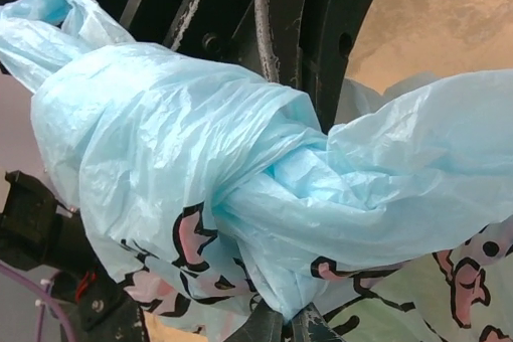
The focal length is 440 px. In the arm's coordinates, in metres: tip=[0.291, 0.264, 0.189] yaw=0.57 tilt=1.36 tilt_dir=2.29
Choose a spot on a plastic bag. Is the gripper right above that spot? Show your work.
Plastic bag: at (423, 160)
Where the gripper would land: (289, 303)
Gap right in the image ≈ 0.060 m
Gap up in the image ≈ 0.014 m
Image right, in the arm's axes = (cos(yaw), sin(yaw)) = (cos(0.57), sin(0.57)) = (0.842, 0.540)
Image up, in the arm's axes = (-sin(yaw), cos(yaw)) = (-0.540, 0.842)
Move = gap right × image right + gap up × image up = 0.060 × (0.842, 0.540) + 0.014 × (-0.540, 0.842) = (0.043, 0.044) m
Target = tip + move = (0.291, 0.264) + (0.043, 0.044) = (0.334, 0.308) m
Distance to move = √(0.043² + 0.044²) = 0.062 m
Lined up (within 0.02 m)? 0.062 ≥ 0.02, so no
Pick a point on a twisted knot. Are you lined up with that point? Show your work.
Twisted knot: at (263, 195)
Where the gripper would land: (289, 303)
Gap right in the image ≈ 0.025 m (as if seen from straight overhead; perspective puts the point's pixel left of the landing spot)
Gap up in the image ≈ 0.009 m
Image right, in the arm's axes = (cos(yaw), sin(yaw)) = (cos(0.57), sin(0.57)) = (0.842, 0.540)
Image up, in the arm's axes = (-sin(yaw), cos(yaw)) = (-0.540, 0.842)
Move = gap right × image right + gap up × image up = 0.025 × (0.842, 0.540) + 0.009 × (-0.540, 0.842) = (0.016, 0.021) m
Target = tip + move = (0.291, 0.264) + (0.016, 0.021) = (0.307, 0.285) m
Distance to move = √(0.016² + 0.021²) = 0.026 m
Lined up (within 0.02 m)? 0.026 ≥ 0.02, so no
